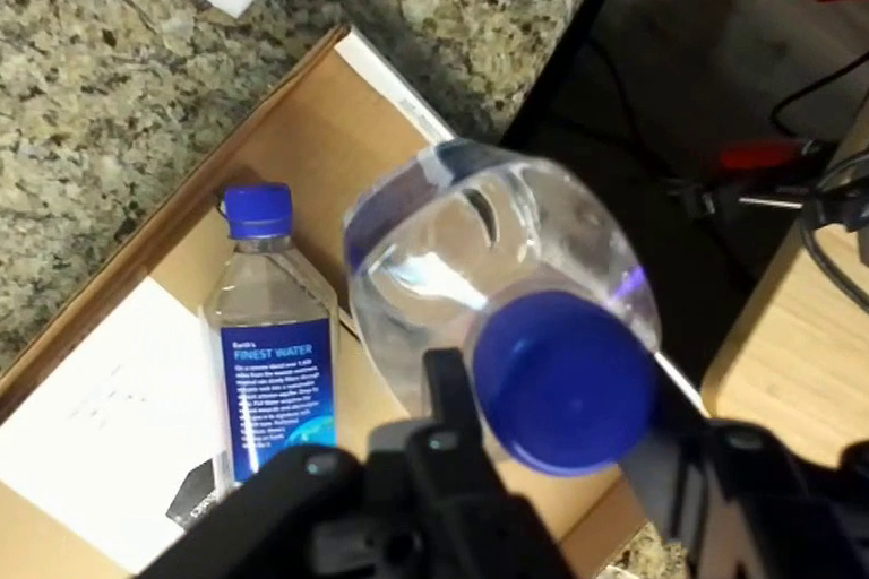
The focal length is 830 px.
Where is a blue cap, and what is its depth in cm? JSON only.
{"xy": [565, 380], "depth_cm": 15.0}
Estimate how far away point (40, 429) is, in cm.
42.3
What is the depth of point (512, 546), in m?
0.10
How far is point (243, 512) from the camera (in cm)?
10.8
